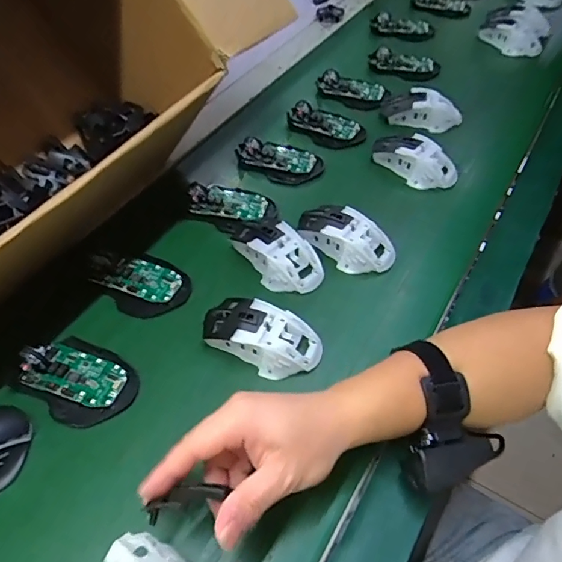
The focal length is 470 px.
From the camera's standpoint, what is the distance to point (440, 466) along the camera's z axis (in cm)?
33.7

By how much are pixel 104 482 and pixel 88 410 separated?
0.216 feet

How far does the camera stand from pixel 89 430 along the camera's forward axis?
404 mm

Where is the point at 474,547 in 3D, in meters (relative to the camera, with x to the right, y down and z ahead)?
(0.197, 0.271, 0.462)

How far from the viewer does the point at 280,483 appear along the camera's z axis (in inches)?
11.84

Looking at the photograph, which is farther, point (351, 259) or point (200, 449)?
point (351, 259)

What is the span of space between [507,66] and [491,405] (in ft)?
2.190

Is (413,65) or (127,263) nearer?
(127,263)

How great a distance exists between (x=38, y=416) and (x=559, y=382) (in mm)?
433

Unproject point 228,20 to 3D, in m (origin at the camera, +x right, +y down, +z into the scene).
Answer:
(-0.066, -0.329, 0.619)

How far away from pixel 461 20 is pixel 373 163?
0.469m

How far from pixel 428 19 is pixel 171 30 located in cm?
57.7

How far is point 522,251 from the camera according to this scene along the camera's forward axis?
0.542 meters

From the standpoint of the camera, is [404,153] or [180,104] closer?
[180,104]

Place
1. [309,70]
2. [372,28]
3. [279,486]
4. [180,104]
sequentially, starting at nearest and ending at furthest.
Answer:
[279,486] < [180,104] < [309,70] < [372,28]

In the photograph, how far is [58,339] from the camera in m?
0.458

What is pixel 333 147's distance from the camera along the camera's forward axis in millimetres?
655

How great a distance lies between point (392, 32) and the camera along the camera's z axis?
86.0cm

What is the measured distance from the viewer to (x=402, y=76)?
768 mm

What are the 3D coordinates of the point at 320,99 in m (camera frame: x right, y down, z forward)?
(0.060, -0.276, 0.735)

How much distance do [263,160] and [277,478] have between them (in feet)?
1.407

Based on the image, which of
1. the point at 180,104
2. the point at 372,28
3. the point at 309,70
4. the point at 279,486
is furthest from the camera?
the point at 372,28

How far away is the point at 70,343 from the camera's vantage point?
0.454m
